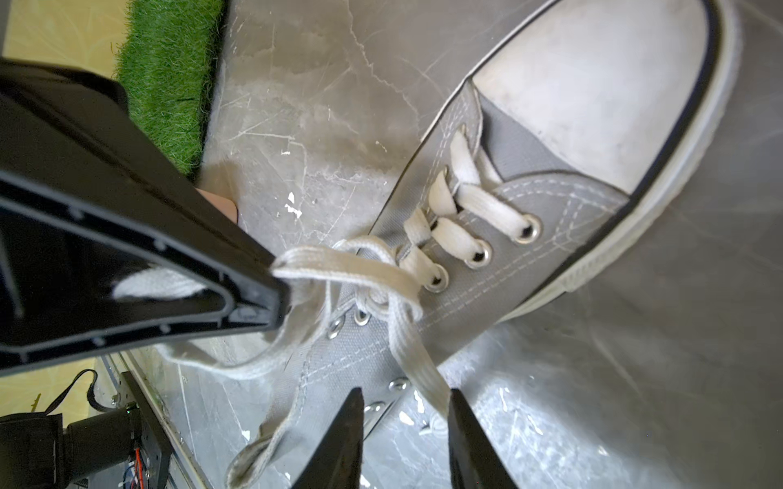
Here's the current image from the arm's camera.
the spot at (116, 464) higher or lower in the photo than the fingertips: lower
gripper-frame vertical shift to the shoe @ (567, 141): up: 77 mm
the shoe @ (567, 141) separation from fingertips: 95 mm
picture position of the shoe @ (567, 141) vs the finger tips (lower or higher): higher
